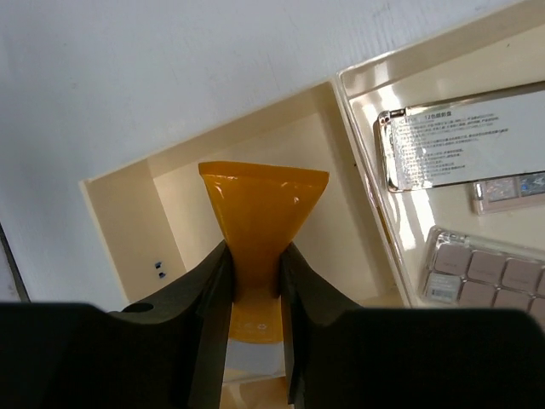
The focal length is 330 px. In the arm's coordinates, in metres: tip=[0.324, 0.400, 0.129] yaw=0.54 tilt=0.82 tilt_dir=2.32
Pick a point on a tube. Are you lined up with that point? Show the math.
Tube: at (260, 205)
Where the gripper would land if lowered straight down: (258, 246)
Gap right in the picture: about 0.007 m
Gap up in the picture: about 0.020 m
Picture right, in the arm's axes = (cos(yaw), sin(yaw)) = (cos(0.54), sin(0.54)) = (0.858, 0.514)
Picture up, in the arm's axes = (-sin(yaw), cos(yaw)) = (-0.514, 0.858)
Move = gap right * picture right + gap up * picture up = 0.007 * (0.858, 0.514) + 0.020 * (-0.514, 0.858) = (-0.004, 0.021) m
New position = tip + move = (0.324, 0.400) + (-0.004, 0.021) = (0.320, 0.421) m
Distance to move = sqrt((-0.004)^2 + 0.021^2) = 0.021 m
Lined up (within 0.02 m)? 0.021 >= 0.02, so no
